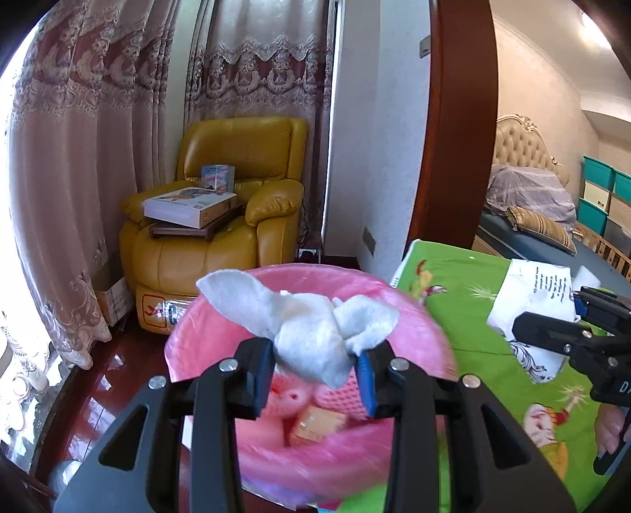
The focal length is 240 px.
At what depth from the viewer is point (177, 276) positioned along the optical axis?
34.03 inches

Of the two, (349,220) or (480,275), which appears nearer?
(480,275)

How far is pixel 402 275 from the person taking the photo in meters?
0.473

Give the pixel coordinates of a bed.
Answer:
(529, 197)

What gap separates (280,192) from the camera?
37.61 inches

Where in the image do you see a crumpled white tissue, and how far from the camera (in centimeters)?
(312,336), 9.0 centimeters

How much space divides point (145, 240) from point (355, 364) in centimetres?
108.5

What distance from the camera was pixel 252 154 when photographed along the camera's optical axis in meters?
1.334

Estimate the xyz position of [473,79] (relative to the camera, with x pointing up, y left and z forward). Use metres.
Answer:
(0.608, -0.533, 0.517)

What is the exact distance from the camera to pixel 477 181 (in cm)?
69.2

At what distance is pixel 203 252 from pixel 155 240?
25.0 cm

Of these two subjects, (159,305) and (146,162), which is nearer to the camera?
(159,305)

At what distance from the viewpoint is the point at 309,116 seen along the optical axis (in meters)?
1.468

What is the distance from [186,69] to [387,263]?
1.892 metres

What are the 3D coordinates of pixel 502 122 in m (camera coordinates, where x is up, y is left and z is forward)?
(1.275, -1.743, 1.480)

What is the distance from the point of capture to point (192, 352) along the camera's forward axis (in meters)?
0.176

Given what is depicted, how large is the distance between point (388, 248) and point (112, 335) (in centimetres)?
149.3

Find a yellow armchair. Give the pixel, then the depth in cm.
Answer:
(221, 221), 100.7 cm

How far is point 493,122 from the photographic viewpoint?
1.918 feet

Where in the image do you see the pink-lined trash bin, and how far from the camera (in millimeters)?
(426, 336), 204 millimeters

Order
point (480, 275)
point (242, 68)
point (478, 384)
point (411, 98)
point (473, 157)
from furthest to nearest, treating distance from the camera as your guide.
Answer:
point (242, 68) → point (411, 98) → point (473, 157) → point (480, 275) → point (478, 384)
